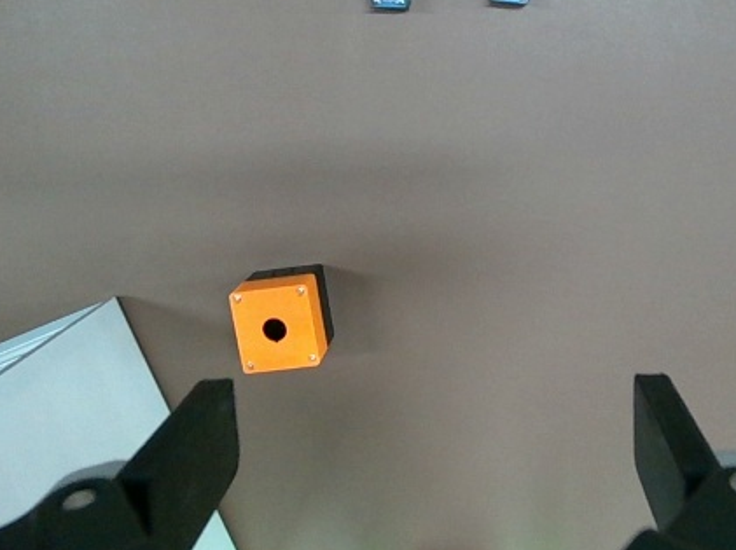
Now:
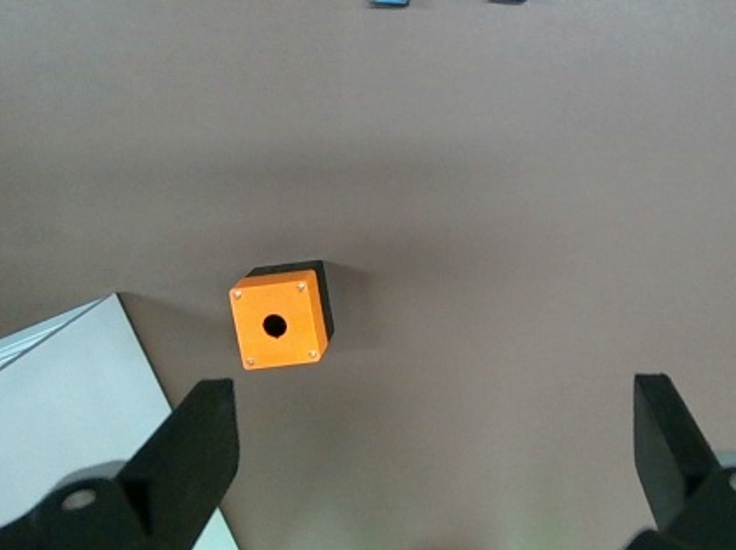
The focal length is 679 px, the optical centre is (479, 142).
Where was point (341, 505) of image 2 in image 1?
[341, 509]
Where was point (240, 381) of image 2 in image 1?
[240, 383]
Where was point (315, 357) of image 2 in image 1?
[315, 360]
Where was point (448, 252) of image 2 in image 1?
[448, 256]
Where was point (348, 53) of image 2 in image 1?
[348, 57]
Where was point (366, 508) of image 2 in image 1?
[365, 513]
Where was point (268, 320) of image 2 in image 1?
[268, 324]
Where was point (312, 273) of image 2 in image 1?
[311, 277]
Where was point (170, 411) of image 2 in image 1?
[169, 412]
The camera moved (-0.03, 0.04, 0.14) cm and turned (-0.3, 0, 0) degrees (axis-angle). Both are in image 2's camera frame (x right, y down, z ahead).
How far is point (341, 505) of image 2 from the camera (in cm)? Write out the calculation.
Match in image 1: (341, 509)
Lens distortion: small
Without the rotation = (341, 509) rotated by (0.3, 0, 0) degrees = (341, 504)
Shift in y = 504 − 505 = -1 px, too small to triangulate
Estimated depth ≈ 70.1 cm
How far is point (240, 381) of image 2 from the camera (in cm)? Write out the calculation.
Match in image 1: (240, 383)
Lens distortion: small
Without the rotation = (240, 383) rotated by (0.3, 0, 0) degrees = (240, 379)
Shift in y = 379 − 381 = -2 px, too small to triangulate
Estimated depth ≈ 68.2 cm
